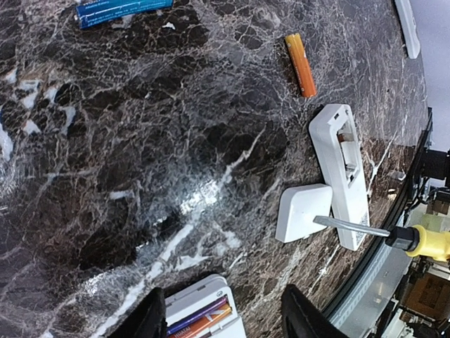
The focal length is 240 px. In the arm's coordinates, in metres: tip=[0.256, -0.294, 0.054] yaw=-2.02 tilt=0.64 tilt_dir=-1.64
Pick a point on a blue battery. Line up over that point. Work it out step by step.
Blue battery: pixel (93, 13)
Where the gripper would land: (183, 258)
Gap right in the image ≈ -0.040 m
Gap up in the image ≈ 0.117 m
Image right, in the arm's axes = (cos(yaw), sin(yaw)) = (cos(-2.02), sin(-2.02)) = (-0.434, -0.901)
Image up, in the arm's axes = (-sin(yaw), cos(yaw)) = (0.901, -0.434)
Move = gap right × image right + gap up × image up = -0.040 × (-0.434, -0.901) + 0.117 × (0.901, -0.434) = (0.123, -0.015) m
New position = tip + move = (0.256, -0.294) + (0.123, -0.015) = (0.379, -0.309) m
Distance to move = √(0.123² + (-0.015)²) = 0.124 m
Lined up before moving (within 0.02 m)? 0.124 ≥ 0.02, so no
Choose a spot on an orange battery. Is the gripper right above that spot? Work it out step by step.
Orange battery: pixel (296, 48)
Where the gripper would land: (183, 258)
Gap right in the image ≈ 0.077 m
Gap up in the image ≈ 0.118 m
Image right, in the arm's axes = (cos(yaw), sin(yaw)) = (cos(-2.02), sin(-2.02)) = (-0.434, -0.901)
Image up, in the arm's axes = (-sin(yaw), cos(yaw)) = (0.901, -0.434)
Move = gap right × image right + gap up × image up = 0.077 × (-0.434, -0.901) + 0.118 × (0.901, -0.434) = (0.073, -0.121) m
New position = tip + move = (0.256, -0.294) + (0.073, -0.121) = (0.329, -0.415) m
Distance to move = √(0.073² + (-0.121)²) = 0.141 m
Lined up (within 0.02 m)? 0.141 ≥ 0.02, so no
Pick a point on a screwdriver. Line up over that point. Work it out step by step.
Screwdriver: pixel (418, 241)
Where the gripper would land: (183, 258)
Gap right in the image ≈ 0.096 m
Gap up in the image ≈ 0.011 m
Image right, in the arm's axes = (cos(yaw), sin(yaw)) = (cos(-2.02), sin(-2.02)) = (-0.434, -0.901)
Image up, in the arm's axes = (-sin(yaw), cos(yaw)) = (0.901, -0.434)
Move = gap right × image right + gap up × image up = 0.096 × (-0.434, -0.901) + 0.011 × (0.901, -0.434) = (-0.032, -0.091) m
New position = tip + move = (0.256, -0.294) + (-0.032, -0.091) = (0.224, -0.385) m
Distance to move = √((-0.032)² + (-0.091)²) = 0.096 m
Lined up before moving (within 0.02 m)? 0.096 ≥ 0.02, so no
